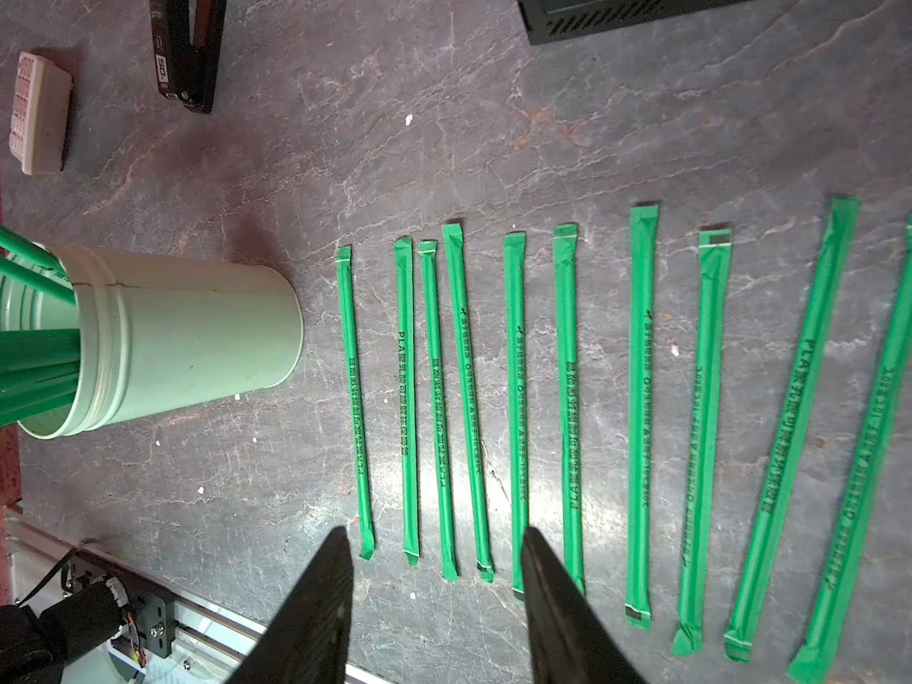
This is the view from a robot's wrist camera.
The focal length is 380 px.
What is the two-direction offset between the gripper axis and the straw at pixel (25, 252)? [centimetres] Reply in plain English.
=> To center the straw at pixel (25, 252) on the tool axis, the gripper moves 20.9 centimetres to the left and 3.6 centimetres up.
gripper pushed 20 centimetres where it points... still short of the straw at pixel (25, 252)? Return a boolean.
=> false
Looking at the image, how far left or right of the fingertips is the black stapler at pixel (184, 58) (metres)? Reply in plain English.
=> For the fingers to line up with the black stapler at pixel (184, 58), the hand should shift 0.228 metres to the left.
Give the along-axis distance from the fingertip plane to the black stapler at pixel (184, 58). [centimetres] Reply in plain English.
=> The approach depth from the fingertips to the black stapler at pixel (184, 58) is about 34.2 centimetres.
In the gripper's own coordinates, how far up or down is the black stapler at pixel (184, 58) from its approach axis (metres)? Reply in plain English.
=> The gripper's vertical error to the black stapler at pixel (184, 58), expressed in its own frame, is 0.141 metres up.
